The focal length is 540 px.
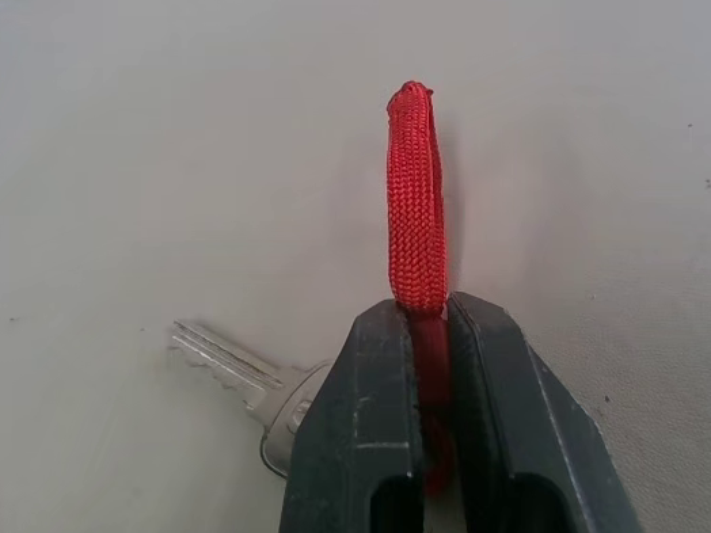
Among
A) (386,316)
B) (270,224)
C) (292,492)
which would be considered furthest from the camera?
(270,224)

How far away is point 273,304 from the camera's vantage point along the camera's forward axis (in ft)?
0.370

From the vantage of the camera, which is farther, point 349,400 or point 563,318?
point 563,318

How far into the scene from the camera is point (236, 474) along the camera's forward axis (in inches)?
3.70

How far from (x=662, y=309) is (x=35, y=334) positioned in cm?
13.3

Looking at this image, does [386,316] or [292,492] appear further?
[386,316]

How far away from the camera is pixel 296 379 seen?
4.00 inches

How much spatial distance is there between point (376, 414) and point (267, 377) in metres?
0.044

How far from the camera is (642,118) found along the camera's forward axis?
12.2 centimetres

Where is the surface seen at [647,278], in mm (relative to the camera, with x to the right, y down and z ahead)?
(55, 2, 97)

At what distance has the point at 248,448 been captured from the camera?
0.097 meters

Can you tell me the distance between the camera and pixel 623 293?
3.79 inches

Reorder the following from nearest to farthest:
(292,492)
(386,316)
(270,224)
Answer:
(292,492) → (386,316) → (270,224)

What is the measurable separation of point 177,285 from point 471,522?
84 mm

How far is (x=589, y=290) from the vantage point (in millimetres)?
98

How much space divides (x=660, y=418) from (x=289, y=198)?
0.091 m

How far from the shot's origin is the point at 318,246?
0.119 metres

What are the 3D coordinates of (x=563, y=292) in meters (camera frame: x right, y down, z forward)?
(0.039, 0.005, 0.098)

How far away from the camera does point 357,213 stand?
122 mm

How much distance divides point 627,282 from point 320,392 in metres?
0.063

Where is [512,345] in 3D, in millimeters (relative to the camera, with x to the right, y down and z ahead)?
(24, 12, 81)

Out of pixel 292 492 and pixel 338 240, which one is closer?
pixel 292 492

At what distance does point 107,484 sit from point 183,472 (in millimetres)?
15
